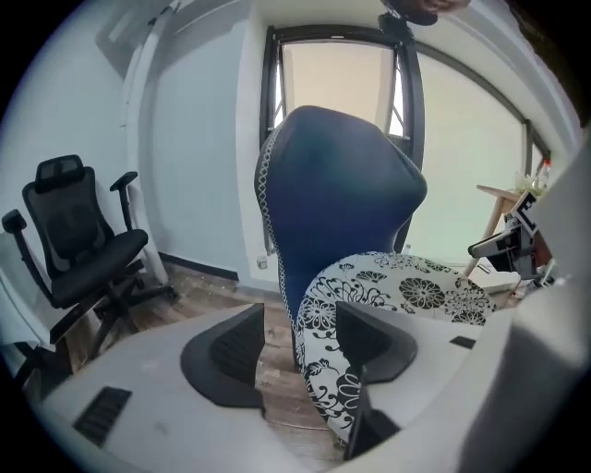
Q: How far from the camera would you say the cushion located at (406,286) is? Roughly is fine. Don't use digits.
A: two hundred forty-two millimetres
